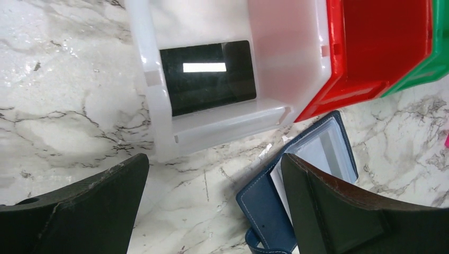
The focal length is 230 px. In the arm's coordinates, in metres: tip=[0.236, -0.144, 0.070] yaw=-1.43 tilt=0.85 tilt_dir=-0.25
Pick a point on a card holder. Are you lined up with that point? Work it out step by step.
Card holder: at (259, 199)
Spot straight below the gripper: (202, 151)
Error right in the image: about 0.062 m
Error up in the image: about -0.055 m
Image right, in the arm's axes = (cos(yaw), sin(yaw)) = (cos(-1.43), sin(-1.43)) = (0.140, -0.990)
Image up, in the arm's axes = (-sin(yaw), cos(yaw)) = (0.990, 0.140)
Move = error right * image right + error up * image up = 0.062 * (0.140, -0.990) + (-0.055) * (0.990, 0.140) = (-0.046, -0.069) m
New position = tip + move = (0.236, -0.144) + (-0.046, -0.069) = (0.190, -0.213) m
Length of the move = sqrt((-0.046)^2 + (-0.069)^2) = 0.083 m
Lined up (within 0.02 m)? 0.083 >= 0.02, so no
